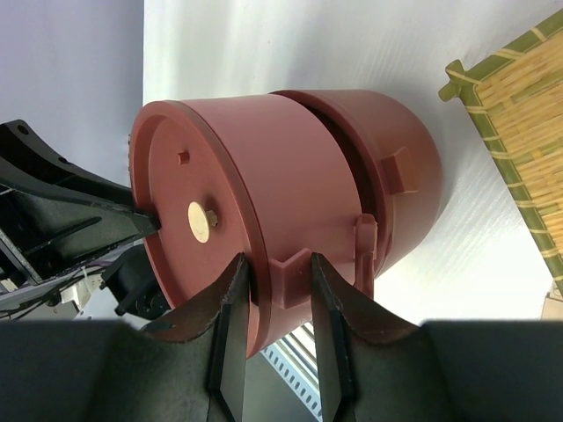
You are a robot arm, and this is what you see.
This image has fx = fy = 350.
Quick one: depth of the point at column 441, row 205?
25.8 centimetres
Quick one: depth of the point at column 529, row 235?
22.2 centimetres
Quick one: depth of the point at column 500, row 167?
21.4 centimetres
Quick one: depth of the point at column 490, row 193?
23.2 centimetres
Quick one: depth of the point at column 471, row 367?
3.2 centimetres
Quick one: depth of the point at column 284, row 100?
17.6 centimetres
